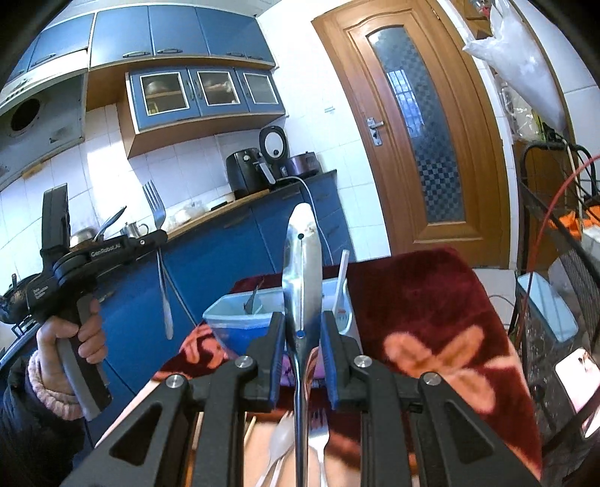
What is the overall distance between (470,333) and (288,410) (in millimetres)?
248

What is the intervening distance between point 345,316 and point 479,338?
184 mm

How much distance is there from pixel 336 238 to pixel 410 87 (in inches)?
43.48

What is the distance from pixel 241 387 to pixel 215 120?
1404mm

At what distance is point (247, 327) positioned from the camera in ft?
0.734

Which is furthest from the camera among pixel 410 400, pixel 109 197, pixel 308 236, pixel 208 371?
pixel 109 197

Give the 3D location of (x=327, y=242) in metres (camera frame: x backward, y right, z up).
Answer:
(-1.455, 0.171, 0.115)

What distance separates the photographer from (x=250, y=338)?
0.232m

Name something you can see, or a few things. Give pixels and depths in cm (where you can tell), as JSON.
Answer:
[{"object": "shiny metal spoon", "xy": [303, 262], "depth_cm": 12.6}, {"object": "blanket", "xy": [431, 299], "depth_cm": 31.7}, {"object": "fork", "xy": [159, 224]}, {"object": "blue-and-white utensil box", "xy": [239, 330], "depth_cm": 23.1}]

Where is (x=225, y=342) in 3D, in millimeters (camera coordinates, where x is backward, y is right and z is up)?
(-257, -91, -100)

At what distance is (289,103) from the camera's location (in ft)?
4.621

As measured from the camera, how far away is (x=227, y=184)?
1.451 meters

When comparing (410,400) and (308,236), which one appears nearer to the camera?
(410,400)

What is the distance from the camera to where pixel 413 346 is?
0.260m

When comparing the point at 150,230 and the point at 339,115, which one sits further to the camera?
the point at 339,115

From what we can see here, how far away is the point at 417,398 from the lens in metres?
0.061

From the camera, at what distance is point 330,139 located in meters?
1.403

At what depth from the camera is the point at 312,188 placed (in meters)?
1.344
